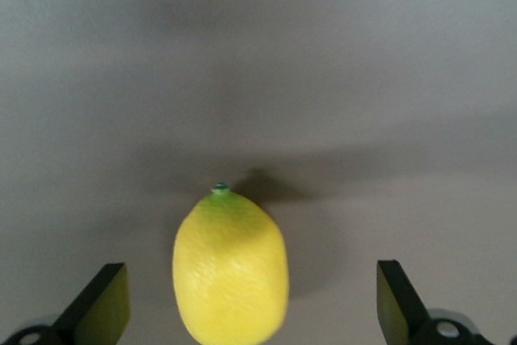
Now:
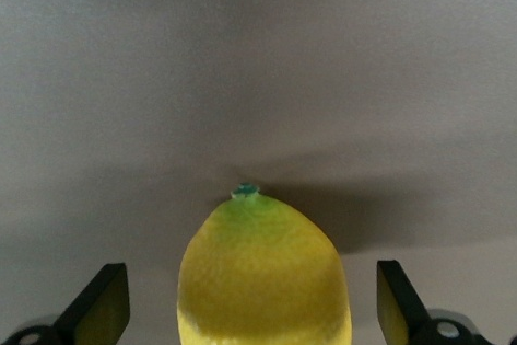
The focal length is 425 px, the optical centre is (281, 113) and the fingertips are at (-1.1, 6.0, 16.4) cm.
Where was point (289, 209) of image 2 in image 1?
[252, 203]
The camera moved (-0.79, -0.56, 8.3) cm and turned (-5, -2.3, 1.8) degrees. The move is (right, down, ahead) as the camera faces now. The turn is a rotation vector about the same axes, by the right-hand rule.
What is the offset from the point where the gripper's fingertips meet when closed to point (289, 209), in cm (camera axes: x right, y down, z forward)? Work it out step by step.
Same point in image 1: (252, 203)
Lens distortion: small
With the camera's turn undone = (252, 203) rotated by (5, 2.3, -1.8) degrees = (272, 165)
Parallax in y = 165 - 209 = -44 px
Pixels from centre = 165 - 113 = 52 px
Depth = (focal length * move down - pixels from centre * move ahead) / parallax = (425 * (-0.56) - 52 * 8.3) / (-44) = (-238 - 431.6) / (-44) = -669.6 / (-44) = 15.2 cm
Right of the camera = (x - centre x) * depth / focal length = (289 - 281) * 15.2 / 425 = 0.3 cm
Down from the camera = (y - centre y) * depth / focal length = (209 - 113) * 15.2 / 425 = 3.4 cm
Offset = (right, down, depth) - fingertips = (0.3, 3.4, 15.2) - (-1.1, 6.0, 16.4) = (1.4, -2.6, -1.2) cm
If I closed now, would that point be between the fingertips? no
